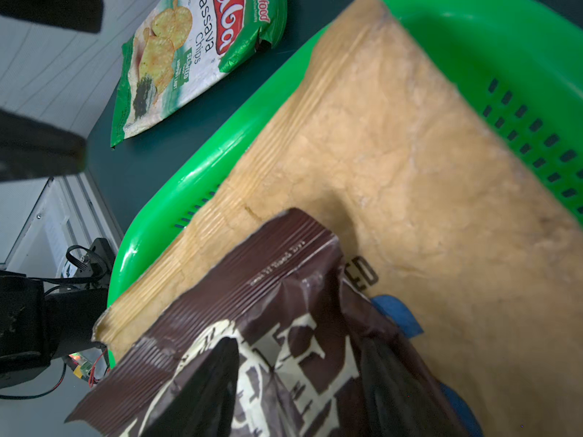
### Camera-to-surface at column 90, row 55 range (millimeters)?
376

### Relative to the camera, is the surface at column 72, row 89 farther off than the surface at column 478, row 363?
yep

### Which is nearer in depth, the surface at column 400, row 176 or the surface at column 234, row 227?
surface at column 400, row 176

